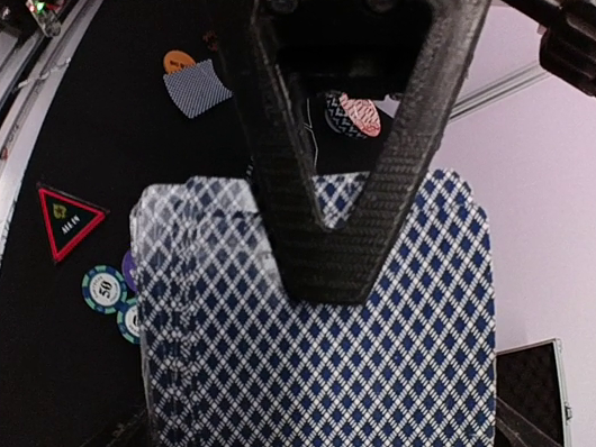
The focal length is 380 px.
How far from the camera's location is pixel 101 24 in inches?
13.68

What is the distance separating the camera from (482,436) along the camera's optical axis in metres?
0.066

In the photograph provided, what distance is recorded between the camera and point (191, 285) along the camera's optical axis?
7.5 centimetres

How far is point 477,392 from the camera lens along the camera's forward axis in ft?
0.222

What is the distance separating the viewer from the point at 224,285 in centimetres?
7.6

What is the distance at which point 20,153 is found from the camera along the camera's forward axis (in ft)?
0.851

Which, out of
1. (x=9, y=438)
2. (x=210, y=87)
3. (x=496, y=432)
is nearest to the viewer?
(x=496, y=432)

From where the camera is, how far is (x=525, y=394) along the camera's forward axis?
0.420 meters

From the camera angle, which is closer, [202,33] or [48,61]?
[48,61]

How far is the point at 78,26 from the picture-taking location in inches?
13.00

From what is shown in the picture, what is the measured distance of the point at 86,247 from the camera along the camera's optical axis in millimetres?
282

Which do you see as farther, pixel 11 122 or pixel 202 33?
pixel 202 33

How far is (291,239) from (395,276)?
22mm

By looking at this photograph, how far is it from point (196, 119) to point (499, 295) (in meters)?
0.582

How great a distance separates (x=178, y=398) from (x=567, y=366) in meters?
0.653

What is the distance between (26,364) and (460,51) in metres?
0.306

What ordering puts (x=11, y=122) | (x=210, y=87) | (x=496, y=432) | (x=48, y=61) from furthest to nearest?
1. (x=210, y=87)
2. (x=48, y=61)
3. (x=11, y=122)
4. (x=496, y=432)

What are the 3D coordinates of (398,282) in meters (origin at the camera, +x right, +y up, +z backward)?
(0.020, -0.012, -0.073)

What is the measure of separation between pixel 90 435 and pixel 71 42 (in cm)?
36.7

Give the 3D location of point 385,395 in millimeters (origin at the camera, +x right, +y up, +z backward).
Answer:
(17, -34, -70)

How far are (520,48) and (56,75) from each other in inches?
31.05

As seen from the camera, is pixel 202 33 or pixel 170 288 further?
pixel 202 33

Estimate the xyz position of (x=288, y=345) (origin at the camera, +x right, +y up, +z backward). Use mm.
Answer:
(-2, -24, -73)
